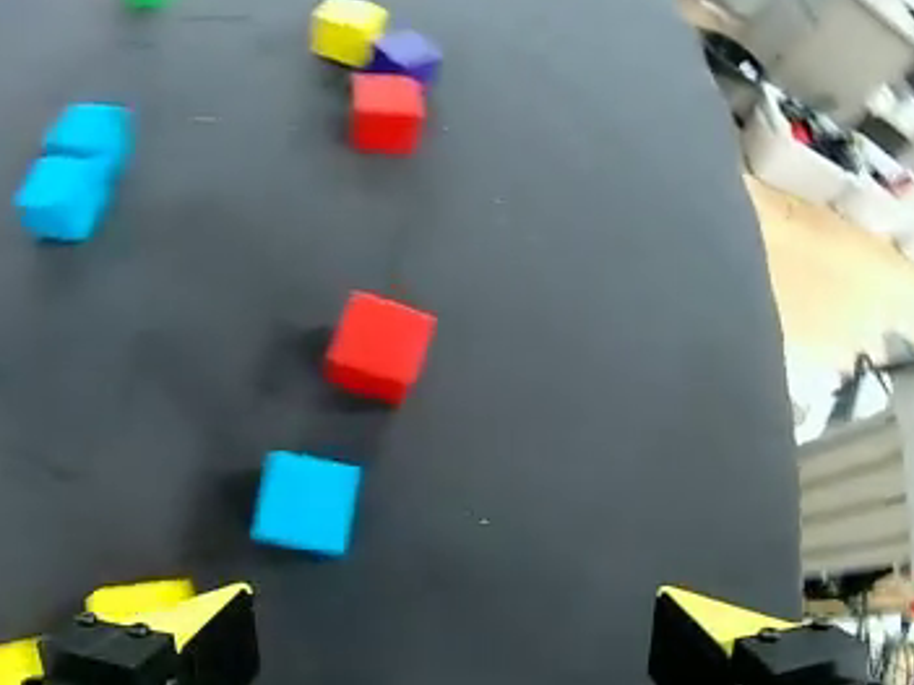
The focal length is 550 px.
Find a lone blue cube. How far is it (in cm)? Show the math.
Position in the image: (305, 503)
Endpoints: (258, 494), (355, 514)
Span in pixels = sqrt((355 - 258)**2 + (514 - 494)**2) = 99 px
True span ~ 3.3 cm
Depth = focal length * true span / span in pixels = 550 * 3.3 / 99 = 18.3 cm
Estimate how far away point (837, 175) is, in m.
1.359
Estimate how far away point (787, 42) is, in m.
1.273
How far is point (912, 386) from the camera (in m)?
0.367
